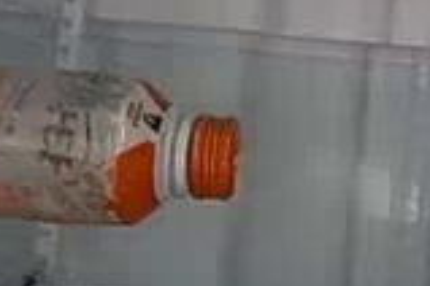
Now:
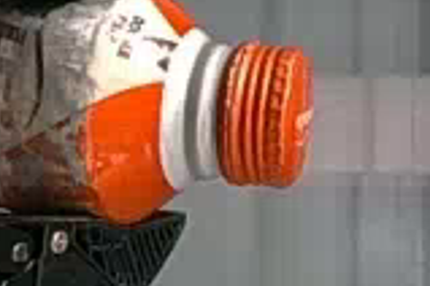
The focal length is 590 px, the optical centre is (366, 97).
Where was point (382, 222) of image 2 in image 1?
[394, 106]
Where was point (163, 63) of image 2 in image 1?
moved
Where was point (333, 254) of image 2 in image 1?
[333, 139]
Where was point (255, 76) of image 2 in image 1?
moved
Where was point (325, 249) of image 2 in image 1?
[324, 132]
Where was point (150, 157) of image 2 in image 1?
moved
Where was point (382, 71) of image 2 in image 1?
out of view
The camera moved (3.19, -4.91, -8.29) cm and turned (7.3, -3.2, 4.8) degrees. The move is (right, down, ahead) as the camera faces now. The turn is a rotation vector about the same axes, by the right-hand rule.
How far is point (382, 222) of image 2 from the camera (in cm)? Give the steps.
In image 1: (394, 106)
Lens distortion: small
Without the rotation = (394, 106) rotated by (-7.3, 3.2, -4.8) degrees = (431, 178)
Disparity in x = 431 - 382 = 49 px
Pixels from centre = 431 - 366 = 65 px
Depth = (focal length * move right - pixels from centre * move ahead) / disparity = (590 * 3.19 - 65 * (-8.29)) / 49 = (1882.1 - (-538.85)) / 49 = 2420.95 / 49 = 49.4 cm
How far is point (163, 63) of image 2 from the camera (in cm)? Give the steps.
In image 1: it moved, so can't triangulate
Depth ~ 14.1 cm
